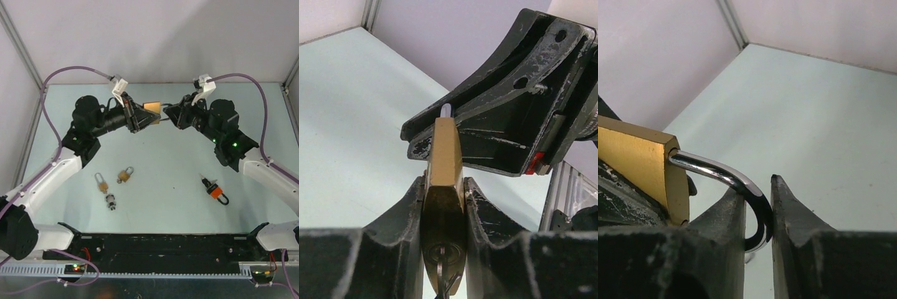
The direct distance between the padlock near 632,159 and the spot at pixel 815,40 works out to 592 mm.
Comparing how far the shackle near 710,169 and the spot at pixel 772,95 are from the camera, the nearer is the shackle near 710,169.
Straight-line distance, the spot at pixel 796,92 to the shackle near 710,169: 542 mm.
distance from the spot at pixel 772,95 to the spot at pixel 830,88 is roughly 140 mm
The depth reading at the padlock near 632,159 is 135 mm.
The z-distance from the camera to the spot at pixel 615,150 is 136 mm.
